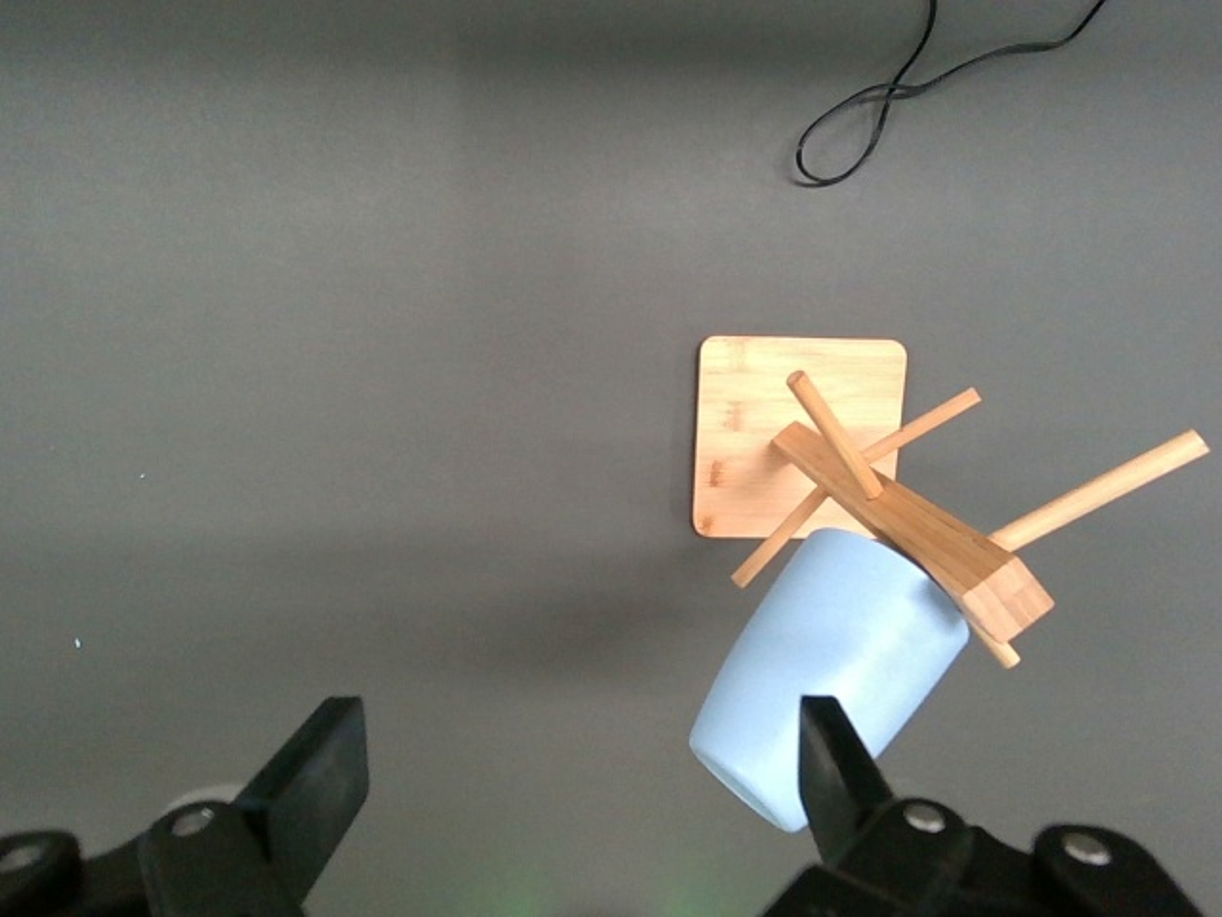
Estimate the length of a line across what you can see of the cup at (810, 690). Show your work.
True span ≈ 11.0 cm
Endpoints: (735, 791), (908, 560)
Span in the image = √((908 − 735)² + (791 − 560)²) = 289 px
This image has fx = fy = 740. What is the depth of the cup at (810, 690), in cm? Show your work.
Depth = focal length × true span / span in the image = 740 × 11.0 / 289 = 28.2 cm
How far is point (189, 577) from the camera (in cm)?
60.9
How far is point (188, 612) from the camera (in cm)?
61.5
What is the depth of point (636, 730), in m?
0.639
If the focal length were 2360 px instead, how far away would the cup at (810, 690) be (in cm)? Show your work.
Depth = focal length × true span / span in the image = 2360 × 11.0 / 289 = 89.8 cm
